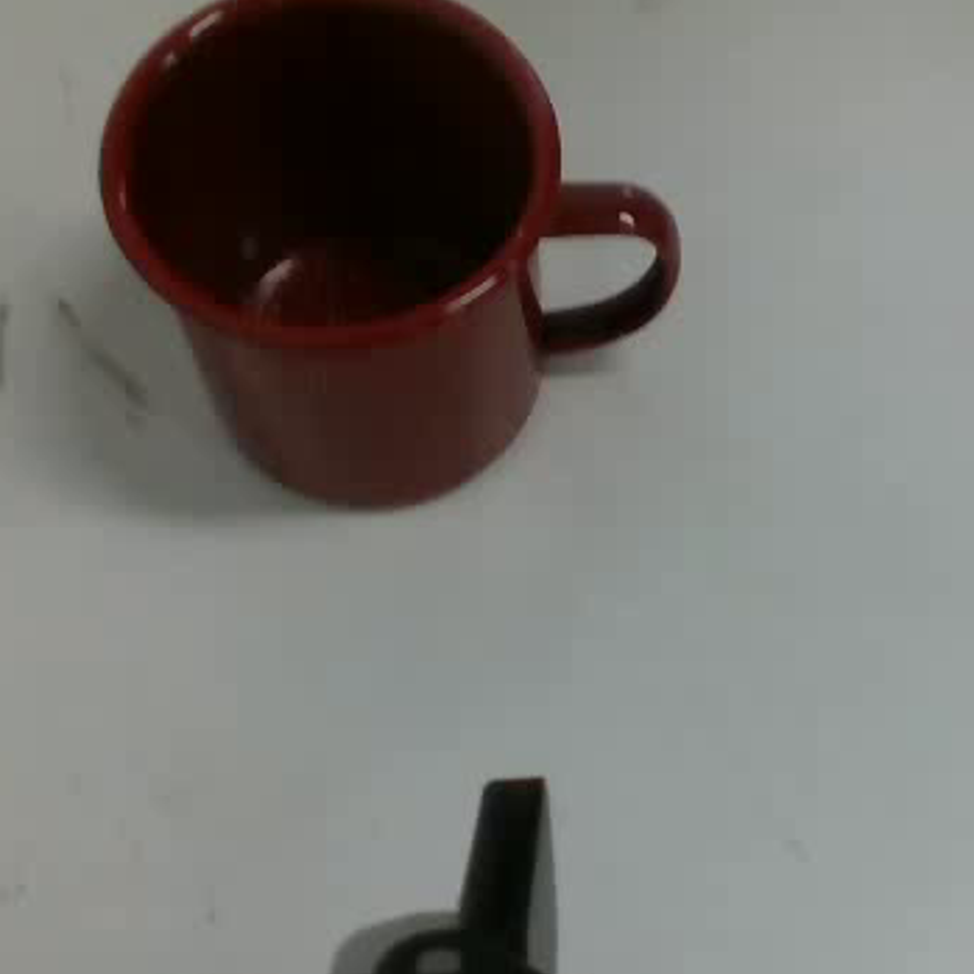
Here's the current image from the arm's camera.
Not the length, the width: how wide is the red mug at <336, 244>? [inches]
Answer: about 4.8 in
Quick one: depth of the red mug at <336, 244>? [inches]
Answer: about 18.4 in
